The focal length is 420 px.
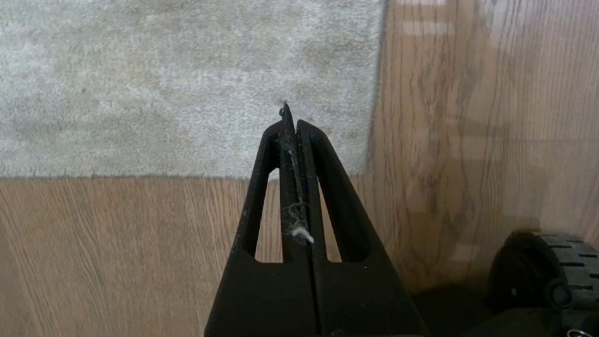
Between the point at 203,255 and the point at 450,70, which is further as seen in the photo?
the point at 203,255

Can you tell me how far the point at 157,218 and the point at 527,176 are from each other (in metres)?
0.469

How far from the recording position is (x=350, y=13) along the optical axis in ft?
1.423

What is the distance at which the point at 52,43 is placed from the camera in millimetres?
433

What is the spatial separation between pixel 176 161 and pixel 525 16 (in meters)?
0.420

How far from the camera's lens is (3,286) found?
1.877 feet

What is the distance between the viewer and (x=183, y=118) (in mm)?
473

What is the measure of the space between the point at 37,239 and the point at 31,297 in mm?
107

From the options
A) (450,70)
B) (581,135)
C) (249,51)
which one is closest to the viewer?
(249,51)

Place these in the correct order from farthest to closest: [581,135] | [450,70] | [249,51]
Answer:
[581,135] → [450,70] → [249,51]

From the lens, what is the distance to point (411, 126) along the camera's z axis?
0.509 metres

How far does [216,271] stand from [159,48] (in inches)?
12.06

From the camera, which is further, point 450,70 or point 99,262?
point 99,262

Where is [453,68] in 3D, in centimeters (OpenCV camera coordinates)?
(17.1, -11.3, 48.4)

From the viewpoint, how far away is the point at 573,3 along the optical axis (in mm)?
464

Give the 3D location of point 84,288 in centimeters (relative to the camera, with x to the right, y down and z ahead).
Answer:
(-31.0, 17.3, 57.7)

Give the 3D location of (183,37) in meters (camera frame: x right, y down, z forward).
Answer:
(-0.126, -0.142, 0.439)

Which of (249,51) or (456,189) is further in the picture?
(456,189)

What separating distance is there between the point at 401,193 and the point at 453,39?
19.1 centimetres

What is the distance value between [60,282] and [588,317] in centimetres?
61.8

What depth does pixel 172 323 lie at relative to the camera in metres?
0.609

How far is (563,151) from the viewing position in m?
0.533

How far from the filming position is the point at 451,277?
601 millimetres
